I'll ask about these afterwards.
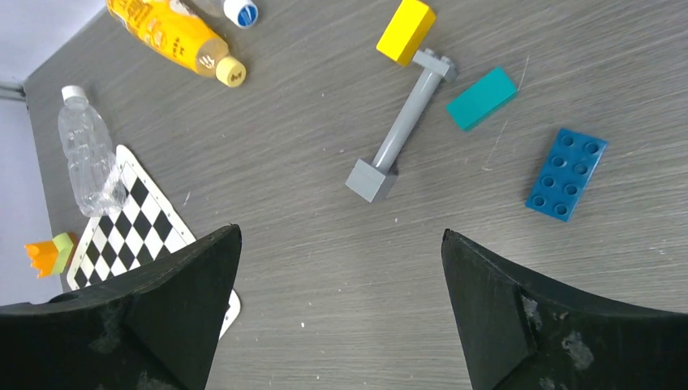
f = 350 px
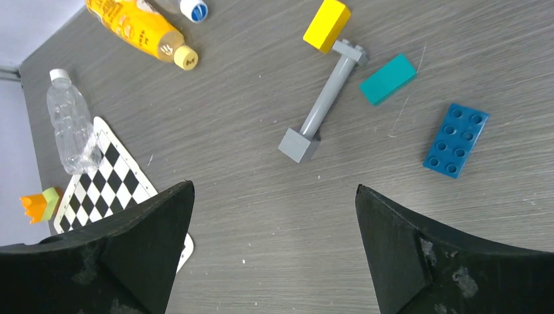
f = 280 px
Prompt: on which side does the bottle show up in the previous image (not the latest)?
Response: left

